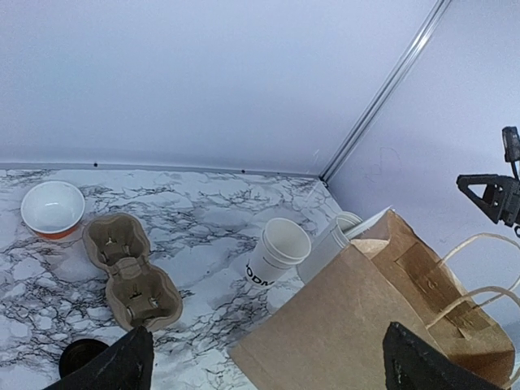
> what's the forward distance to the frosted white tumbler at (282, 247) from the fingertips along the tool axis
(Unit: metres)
Looks like 0.324 m.
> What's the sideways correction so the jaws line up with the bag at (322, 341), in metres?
Close to 0.055 m right.
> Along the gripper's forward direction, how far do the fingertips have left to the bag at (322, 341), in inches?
About 4.0 in.
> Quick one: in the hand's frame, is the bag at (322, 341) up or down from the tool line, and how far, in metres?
Go 0.143 m down.
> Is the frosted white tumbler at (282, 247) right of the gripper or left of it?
My answer: right.
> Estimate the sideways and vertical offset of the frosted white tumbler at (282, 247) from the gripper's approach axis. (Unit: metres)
You'd move 0.027 m right and 0.178 m down.
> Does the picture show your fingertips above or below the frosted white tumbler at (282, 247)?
In the picture, the fingertips are below the frosted white tumbler at (282, 247).
